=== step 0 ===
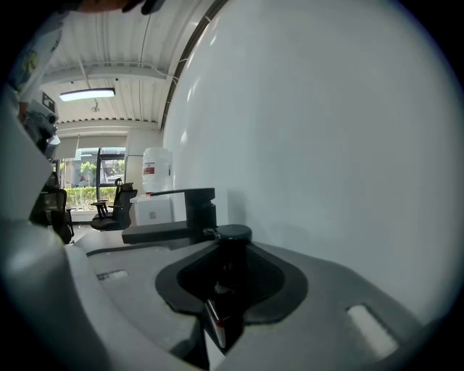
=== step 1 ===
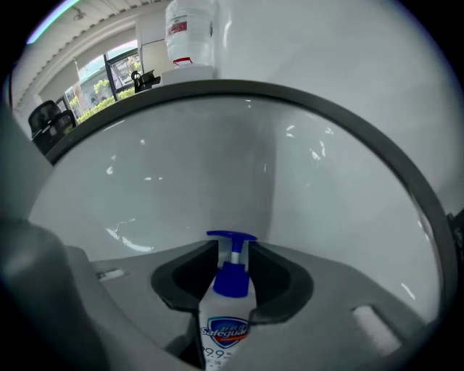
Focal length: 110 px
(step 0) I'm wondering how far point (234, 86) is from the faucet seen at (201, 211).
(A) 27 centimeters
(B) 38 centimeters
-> A
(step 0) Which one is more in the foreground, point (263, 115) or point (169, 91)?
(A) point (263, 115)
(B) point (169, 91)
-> A
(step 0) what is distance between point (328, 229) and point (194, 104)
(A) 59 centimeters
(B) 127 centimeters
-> A
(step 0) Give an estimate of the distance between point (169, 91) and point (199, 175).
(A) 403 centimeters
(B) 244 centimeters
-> B
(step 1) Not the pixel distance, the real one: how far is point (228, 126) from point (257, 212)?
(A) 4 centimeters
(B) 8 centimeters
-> B
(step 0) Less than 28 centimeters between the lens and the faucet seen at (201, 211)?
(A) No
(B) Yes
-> B
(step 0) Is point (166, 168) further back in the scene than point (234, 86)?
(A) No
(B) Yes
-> B
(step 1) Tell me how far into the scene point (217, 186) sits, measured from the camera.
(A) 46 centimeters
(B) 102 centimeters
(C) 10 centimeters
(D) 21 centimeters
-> C
